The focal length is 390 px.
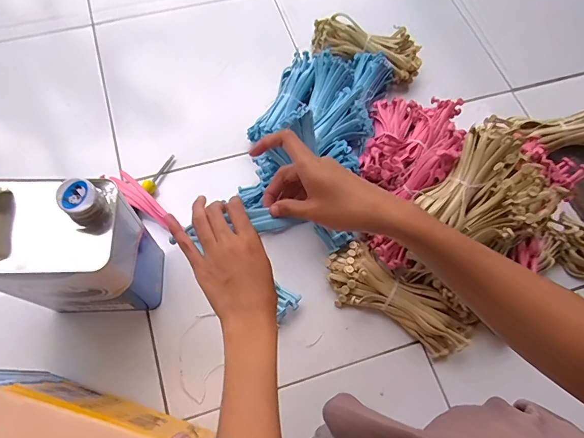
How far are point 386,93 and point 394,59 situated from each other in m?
0.07

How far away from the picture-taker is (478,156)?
54.2 cm

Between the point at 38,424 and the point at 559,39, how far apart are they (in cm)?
137.6

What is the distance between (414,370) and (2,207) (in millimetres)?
587

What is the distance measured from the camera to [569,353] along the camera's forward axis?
296 mm

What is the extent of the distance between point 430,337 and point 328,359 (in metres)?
0.16

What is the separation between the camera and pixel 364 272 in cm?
59.2

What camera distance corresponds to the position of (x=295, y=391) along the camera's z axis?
1.849ft

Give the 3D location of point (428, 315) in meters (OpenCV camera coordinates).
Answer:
(0.200, 0.143, 0.586)

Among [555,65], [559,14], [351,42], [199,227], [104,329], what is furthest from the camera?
[555,65]

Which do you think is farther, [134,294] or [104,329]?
[104,329]

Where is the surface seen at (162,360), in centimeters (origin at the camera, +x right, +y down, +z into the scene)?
(-19.5, 21.3, 56.7)

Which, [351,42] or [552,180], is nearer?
[552,180]

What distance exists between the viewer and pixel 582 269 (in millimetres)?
660

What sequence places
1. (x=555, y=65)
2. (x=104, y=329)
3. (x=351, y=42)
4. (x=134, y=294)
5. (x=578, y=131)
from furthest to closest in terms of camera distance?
1. (x=555, y=65)
2. (x=351, y=42)
3. (x=578, y=131)
4. (x=104, y=329)
5. (x=134, y=294)

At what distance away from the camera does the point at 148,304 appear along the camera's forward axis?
57.4 cm

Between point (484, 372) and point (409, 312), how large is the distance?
14.3 cm

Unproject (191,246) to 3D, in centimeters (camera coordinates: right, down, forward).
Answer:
(-9.7, 2.6, 36.6)

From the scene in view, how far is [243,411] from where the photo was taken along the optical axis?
0.27 meters

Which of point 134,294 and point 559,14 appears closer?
point 134,294

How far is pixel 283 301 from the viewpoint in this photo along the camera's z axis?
58.9cm

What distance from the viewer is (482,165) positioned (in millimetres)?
544

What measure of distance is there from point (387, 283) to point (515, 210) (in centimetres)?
19.7
